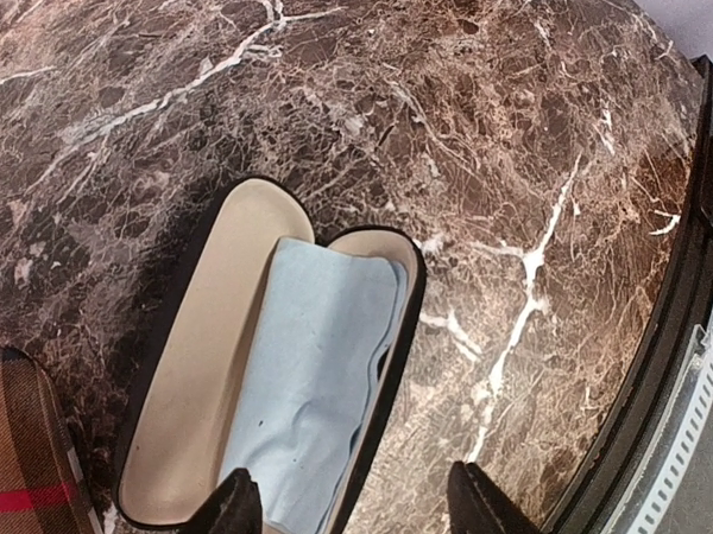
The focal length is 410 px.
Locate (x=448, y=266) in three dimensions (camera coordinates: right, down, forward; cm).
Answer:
(5.0, 0.0, 21.8)

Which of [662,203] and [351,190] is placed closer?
[351,190]

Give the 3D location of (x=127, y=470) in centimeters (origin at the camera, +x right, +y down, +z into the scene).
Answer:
(-8.6, 7.7, 12.3)

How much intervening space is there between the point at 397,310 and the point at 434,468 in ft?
0.32

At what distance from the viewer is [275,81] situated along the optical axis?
217mm

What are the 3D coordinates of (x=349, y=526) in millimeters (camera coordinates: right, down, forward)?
(-3, 134, 181)

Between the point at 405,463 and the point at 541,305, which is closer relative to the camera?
the point at 405,463

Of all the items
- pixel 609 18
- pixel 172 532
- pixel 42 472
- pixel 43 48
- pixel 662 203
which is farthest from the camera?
pixel 609 18

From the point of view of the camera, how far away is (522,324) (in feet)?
0.73

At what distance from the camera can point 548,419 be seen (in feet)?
0.71

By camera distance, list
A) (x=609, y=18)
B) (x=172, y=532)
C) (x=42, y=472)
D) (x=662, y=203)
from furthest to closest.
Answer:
(x=609, y=18), (x=662, y=203), (x=172, y=532), (x=42, y=472)

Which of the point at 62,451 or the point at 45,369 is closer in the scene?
the point at 62,451

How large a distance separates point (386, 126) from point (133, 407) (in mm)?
193

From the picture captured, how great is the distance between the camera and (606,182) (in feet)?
0.85

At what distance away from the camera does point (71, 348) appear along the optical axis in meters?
0.17

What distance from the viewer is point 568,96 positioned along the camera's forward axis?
269 millimetres

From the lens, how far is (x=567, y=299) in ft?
0.76

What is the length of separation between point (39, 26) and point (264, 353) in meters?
0.28

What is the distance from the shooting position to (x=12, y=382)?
0.13m

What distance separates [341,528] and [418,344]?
0.330 ft

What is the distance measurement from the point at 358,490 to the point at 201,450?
0.07m

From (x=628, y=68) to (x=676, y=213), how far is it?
0.15m

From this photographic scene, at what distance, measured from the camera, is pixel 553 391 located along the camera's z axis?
0.22 metres
